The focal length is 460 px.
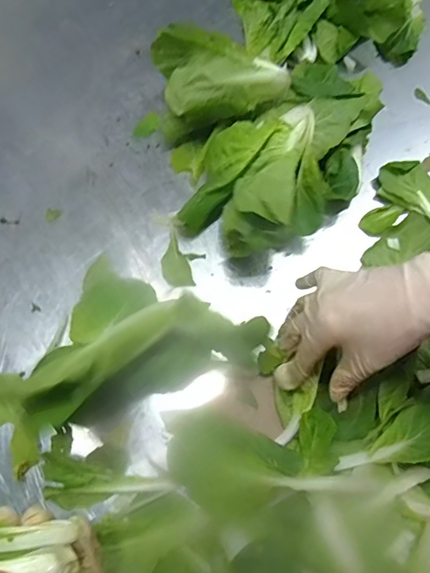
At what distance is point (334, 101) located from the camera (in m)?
0.50

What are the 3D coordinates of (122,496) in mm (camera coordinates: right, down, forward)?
(-81, 183, 401)

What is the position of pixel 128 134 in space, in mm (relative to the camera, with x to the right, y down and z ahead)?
(-101, -177, 539)

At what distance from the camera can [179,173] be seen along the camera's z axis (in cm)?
52.3

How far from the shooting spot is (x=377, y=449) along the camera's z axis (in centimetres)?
39.8

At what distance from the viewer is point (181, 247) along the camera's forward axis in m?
0.49

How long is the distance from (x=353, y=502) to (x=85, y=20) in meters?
0.63

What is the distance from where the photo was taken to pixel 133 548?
1.279 ft

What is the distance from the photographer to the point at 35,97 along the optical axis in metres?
0.56

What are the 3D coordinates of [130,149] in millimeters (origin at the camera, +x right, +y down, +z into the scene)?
(-97, -159, 533)

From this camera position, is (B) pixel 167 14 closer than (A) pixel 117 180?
No

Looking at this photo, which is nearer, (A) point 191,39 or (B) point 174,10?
(A) point 191,39

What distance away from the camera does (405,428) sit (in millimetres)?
401

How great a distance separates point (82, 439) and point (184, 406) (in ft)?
0.32

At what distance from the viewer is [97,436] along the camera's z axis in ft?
1.38

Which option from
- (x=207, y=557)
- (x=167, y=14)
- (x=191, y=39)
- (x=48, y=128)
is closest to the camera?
(x=207, y=557)

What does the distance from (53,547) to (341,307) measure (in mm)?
237

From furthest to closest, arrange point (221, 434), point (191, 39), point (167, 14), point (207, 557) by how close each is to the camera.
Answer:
1. point (167, 14)
2. point (191, 39)
3. point (221, 434)
4. point (207, 557)

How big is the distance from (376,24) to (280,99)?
0.16 m

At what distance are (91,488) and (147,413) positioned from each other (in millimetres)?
79

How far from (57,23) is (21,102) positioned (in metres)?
0.13

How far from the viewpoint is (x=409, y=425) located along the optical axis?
401mm

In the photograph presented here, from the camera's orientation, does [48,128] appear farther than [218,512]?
Yes
